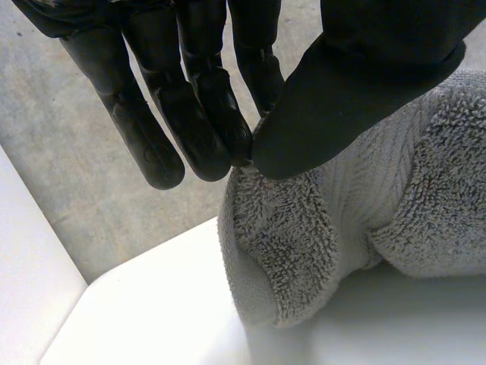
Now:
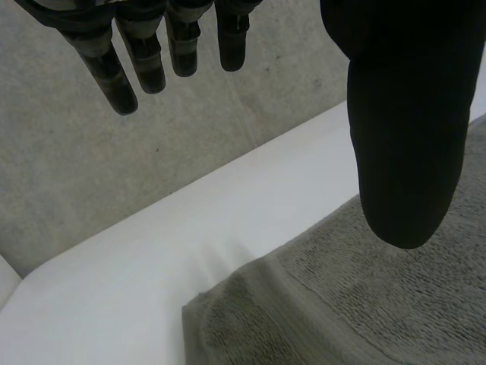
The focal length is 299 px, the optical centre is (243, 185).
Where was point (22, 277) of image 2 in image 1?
[88, 283]
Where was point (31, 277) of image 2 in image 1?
[97, 283]
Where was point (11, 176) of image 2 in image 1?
[87, 184]
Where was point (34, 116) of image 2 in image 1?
[111, 128]
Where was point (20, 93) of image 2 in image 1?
[101, 107]
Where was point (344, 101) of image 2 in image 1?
hidden
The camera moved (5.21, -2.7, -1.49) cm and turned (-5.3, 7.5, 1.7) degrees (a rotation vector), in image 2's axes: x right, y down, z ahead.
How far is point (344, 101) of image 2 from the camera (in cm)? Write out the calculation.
Same point in image 1: hidden, so can't triangulate
Depth ~ 77.1 cm
